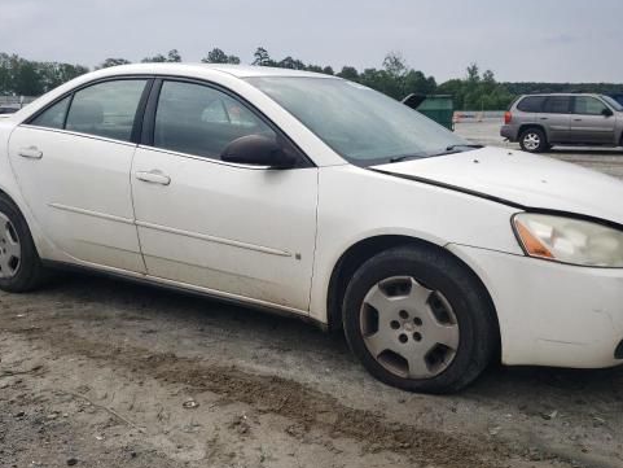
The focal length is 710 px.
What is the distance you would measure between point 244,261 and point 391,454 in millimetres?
1356

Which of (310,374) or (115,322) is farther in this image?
(115,322)

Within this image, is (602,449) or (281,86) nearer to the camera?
(602,449)

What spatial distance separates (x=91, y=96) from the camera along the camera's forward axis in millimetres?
4544

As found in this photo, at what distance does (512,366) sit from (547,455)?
0.67 meters

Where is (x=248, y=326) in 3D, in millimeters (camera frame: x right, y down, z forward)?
(-384, 557, 4311)

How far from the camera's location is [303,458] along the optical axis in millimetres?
2806

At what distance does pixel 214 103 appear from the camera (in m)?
4.00

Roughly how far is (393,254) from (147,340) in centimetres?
162

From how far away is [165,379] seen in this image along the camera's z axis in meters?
3.55

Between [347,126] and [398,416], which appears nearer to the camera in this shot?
[398,416]

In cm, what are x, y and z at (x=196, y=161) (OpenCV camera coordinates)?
(-62, -39, 389)

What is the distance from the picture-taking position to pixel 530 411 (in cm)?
320

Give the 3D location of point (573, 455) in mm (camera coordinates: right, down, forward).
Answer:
(1049, 887, 2819)

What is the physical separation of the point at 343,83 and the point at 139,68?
129 cm

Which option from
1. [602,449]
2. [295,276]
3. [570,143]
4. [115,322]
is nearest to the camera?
[602,449]

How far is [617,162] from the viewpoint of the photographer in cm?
1557

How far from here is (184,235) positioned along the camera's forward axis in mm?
3919

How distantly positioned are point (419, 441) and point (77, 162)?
8.77 feet

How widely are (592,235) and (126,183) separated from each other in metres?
2.52

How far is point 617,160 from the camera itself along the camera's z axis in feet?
53.4

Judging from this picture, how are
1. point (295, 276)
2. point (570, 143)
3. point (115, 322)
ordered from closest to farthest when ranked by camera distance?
point (295, 276)
point (115, 322)
point (570, 143)

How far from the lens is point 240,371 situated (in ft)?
12.0
